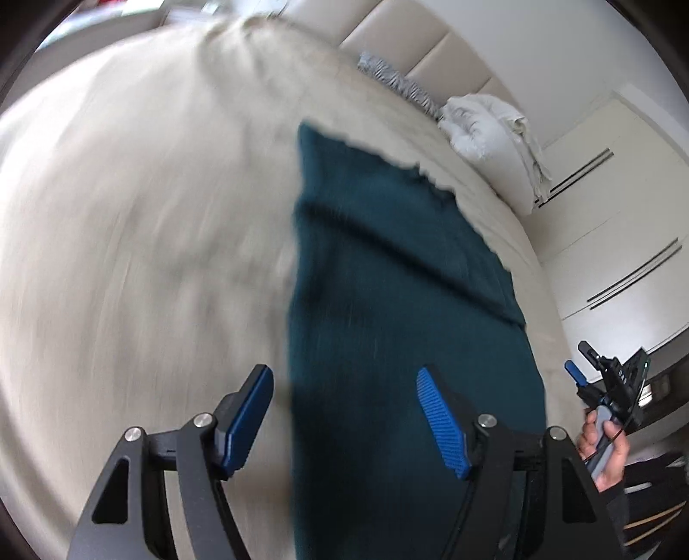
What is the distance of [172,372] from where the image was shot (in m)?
0.12

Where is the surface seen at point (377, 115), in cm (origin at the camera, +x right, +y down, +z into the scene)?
(8.5, -47.8, 55.8)

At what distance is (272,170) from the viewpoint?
22.1 centimetres

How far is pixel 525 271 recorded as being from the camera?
2.386ft

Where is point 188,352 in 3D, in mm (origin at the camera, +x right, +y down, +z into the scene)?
(-84, 27, 126)

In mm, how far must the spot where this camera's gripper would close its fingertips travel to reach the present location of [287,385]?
41

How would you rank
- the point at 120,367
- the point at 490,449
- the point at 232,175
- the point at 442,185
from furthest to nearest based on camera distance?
1. the point at 442,185
2. the point at 232,175
3. the point at 120,367
4. the point at 490,449

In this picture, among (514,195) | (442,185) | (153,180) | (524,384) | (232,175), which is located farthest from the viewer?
(514,195)

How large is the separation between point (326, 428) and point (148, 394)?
0.10m

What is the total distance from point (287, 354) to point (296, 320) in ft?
0.08

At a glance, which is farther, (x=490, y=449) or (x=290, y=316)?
(x=290, y=316)

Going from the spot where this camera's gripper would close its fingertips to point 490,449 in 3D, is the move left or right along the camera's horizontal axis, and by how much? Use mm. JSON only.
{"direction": "right", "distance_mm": 43}

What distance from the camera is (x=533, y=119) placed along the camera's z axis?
4.861ft

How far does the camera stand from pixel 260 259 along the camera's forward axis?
0.18 metres

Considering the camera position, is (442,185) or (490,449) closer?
(490,449)

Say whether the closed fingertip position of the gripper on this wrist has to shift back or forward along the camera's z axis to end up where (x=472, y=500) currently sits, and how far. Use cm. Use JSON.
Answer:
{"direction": "back", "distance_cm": 8.5}

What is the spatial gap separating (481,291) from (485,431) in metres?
0.33

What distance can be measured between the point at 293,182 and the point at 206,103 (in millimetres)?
163

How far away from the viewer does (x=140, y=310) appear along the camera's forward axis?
0.383 ft

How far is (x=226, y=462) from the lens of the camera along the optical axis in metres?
0.06

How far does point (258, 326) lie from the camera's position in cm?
15.9

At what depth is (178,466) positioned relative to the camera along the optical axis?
5.2 cm

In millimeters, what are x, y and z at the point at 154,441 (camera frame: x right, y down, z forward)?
(-62, 46, 63)

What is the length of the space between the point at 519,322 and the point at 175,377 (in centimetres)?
49.9

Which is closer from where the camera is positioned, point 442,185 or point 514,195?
point 442,185

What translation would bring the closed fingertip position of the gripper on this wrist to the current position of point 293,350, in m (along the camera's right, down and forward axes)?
(-0.031, -0.005, 0.031)

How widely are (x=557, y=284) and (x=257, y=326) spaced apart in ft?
7.11
